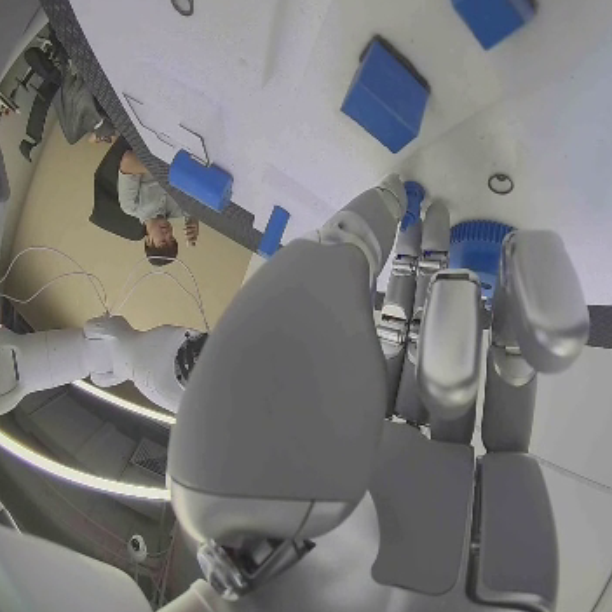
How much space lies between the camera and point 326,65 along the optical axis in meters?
0.064

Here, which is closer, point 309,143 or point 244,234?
point 309,143

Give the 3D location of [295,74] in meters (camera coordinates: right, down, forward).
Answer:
(-0.007, -0.074, 0.077)

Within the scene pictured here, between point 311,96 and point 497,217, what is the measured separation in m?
0.099

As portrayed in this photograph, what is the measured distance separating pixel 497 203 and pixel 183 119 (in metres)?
0.176

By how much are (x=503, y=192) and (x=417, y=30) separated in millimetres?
51

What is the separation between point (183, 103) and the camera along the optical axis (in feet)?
0.380

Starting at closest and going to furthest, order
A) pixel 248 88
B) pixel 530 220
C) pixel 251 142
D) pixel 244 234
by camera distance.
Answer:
pixel 530 220
pixel 248 88
pixel 251 142
pixel 244 234

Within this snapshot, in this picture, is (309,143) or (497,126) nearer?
(497,126)

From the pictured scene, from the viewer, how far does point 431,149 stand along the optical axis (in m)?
0.078

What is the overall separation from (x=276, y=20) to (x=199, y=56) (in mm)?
55

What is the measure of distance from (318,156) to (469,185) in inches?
3.17

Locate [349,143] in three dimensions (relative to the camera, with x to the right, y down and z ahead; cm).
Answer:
(1.9, -6.0, 9.8)

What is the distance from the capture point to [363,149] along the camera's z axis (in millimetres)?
97

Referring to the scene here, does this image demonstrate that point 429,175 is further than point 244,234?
No

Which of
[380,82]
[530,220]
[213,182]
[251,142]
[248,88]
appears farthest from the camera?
[213,182]

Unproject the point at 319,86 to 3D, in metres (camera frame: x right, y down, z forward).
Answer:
(0.003, -0.066, 0.074)

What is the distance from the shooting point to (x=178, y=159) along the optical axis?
196 mm

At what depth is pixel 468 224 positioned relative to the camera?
10.2cm

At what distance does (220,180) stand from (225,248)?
1.956 meters

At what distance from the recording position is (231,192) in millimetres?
256

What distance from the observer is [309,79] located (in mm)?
73

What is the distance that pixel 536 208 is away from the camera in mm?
66
